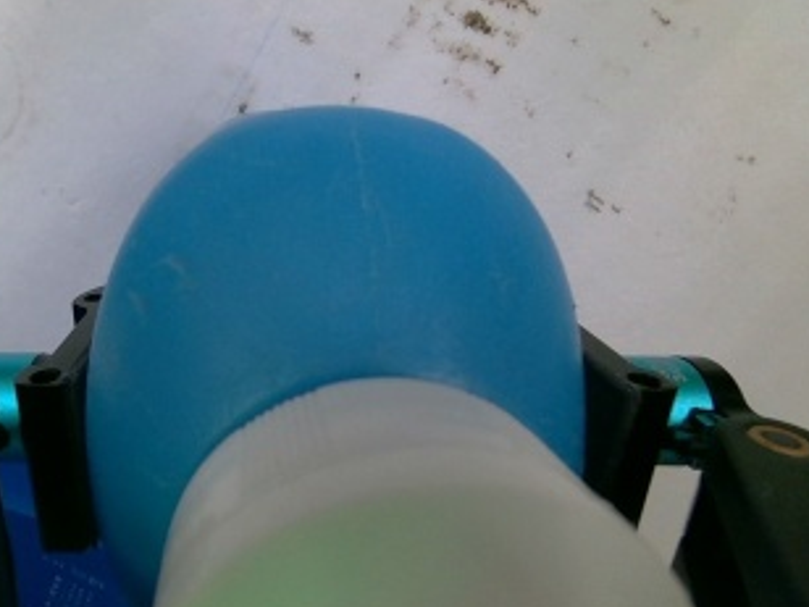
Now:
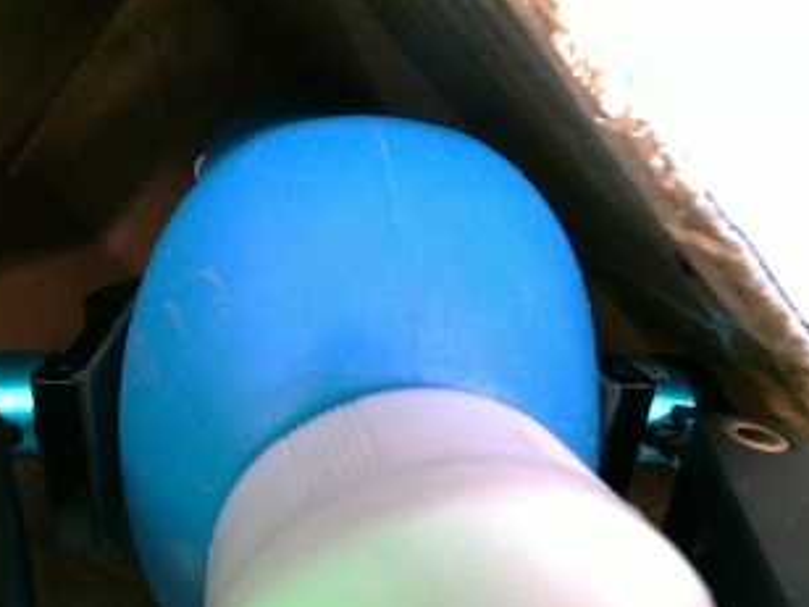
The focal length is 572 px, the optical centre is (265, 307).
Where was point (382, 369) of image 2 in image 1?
moved
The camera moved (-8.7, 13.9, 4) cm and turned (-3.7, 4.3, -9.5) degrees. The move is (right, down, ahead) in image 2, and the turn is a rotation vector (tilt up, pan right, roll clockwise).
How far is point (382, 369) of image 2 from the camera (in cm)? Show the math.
Same point in image 1: it moved, so can't triangulate
Depth by eye ~ 6.5 cm
